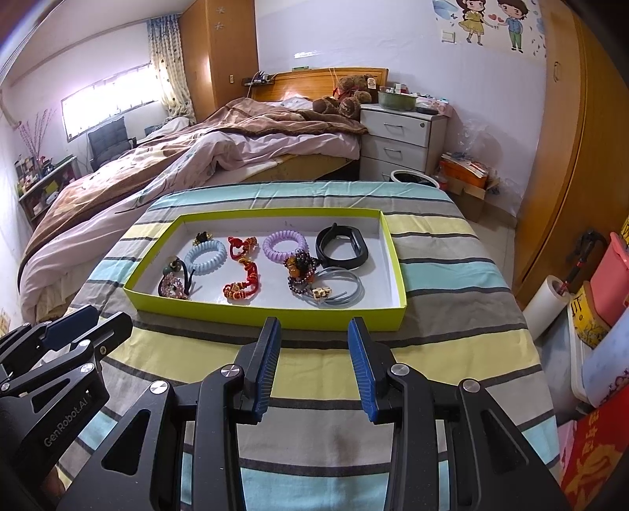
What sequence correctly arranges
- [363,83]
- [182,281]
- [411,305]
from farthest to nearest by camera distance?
1. [363,83]
2. [182,281]
3. [411,305]

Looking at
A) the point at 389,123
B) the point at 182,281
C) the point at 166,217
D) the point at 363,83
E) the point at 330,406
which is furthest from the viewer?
the point at 363,83

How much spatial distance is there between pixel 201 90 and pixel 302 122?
1730 mm

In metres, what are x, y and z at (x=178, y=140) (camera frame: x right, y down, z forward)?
(-0.944, -0.869, 1.353)

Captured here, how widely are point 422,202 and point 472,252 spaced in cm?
13.2

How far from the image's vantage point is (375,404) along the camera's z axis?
0.221ft

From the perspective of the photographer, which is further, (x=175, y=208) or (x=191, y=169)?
(x=191, y=169)

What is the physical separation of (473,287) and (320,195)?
26.8 centimetres

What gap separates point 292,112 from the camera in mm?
1267

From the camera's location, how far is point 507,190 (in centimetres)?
112.3

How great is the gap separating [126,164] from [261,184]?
1310 millimetres

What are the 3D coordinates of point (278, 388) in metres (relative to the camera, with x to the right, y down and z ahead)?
(-0.026, 0.095, 0.166)

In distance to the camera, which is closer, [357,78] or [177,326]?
[177,326]

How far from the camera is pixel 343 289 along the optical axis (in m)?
0.235

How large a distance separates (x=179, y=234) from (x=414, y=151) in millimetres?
1160

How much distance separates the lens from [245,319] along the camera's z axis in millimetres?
198

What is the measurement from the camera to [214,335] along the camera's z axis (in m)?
0.201

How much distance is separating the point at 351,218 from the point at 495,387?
0.247 metres

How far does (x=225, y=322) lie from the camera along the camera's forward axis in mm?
206

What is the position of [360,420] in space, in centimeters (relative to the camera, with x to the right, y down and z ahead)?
(3.4, 11.1, 14.4)

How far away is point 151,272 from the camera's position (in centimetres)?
25.0

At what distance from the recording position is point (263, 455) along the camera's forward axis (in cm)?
12.5

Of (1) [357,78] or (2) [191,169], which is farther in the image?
(1) [357,78]
